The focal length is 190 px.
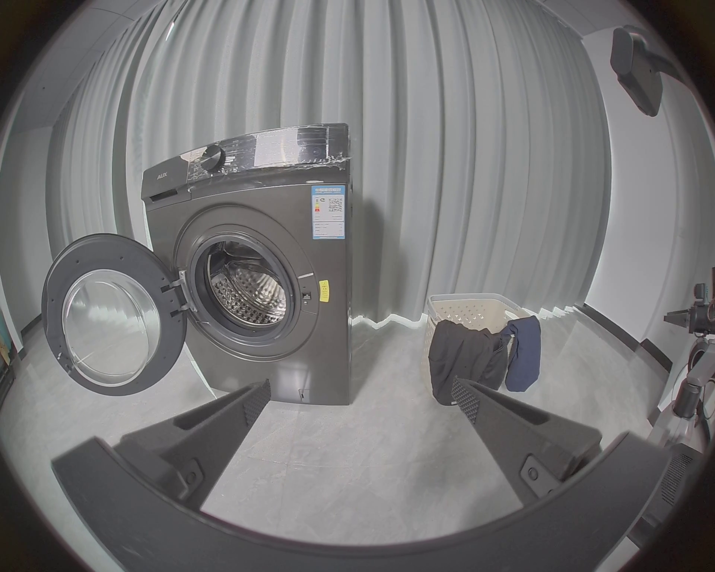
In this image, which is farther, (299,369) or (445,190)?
(445,190)

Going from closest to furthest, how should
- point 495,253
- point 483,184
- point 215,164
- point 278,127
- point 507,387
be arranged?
point 215,164 < point 507,387 < point 278,127 < point 483,184 < point 495,253

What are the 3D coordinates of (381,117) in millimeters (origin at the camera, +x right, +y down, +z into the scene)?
(116, -779, 711)

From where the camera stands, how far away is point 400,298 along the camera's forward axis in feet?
3.806

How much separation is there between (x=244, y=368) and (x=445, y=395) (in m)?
0.661

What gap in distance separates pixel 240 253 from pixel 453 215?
1033mm

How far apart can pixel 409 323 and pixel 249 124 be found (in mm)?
1405

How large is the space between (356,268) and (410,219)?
386 millimetres

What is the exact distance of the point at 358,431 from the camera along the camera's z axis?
1.820ft

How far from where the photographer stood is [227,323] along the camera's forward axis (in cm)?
53.5

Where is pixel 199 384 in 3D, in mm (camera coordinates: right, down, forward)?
(-698, 442, 648)

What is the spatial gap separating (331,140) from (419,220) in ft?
2.366

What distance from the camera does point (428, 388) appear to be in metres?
0.696

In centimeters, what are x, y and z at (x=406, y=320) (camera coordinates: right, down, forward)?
(31.3, 22.2, 117.8)

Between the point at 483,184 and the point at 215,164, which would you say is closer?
the point at 215,164

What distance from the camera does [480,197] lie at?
2.933 feet

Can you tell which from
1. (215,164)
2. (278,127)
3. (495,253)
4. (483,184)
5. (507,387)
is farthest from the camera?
(495,253)

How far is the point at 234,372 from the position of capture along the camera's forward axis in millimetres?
577

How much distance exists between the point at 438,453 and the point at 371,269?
34.09 inches

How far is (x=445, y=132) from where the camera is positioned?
0.760 m

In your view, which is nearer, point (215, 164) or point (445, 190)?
point (215, 164)

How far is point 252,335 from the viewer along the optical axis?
1.725ft

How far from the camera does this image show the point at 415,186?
889 millimetres
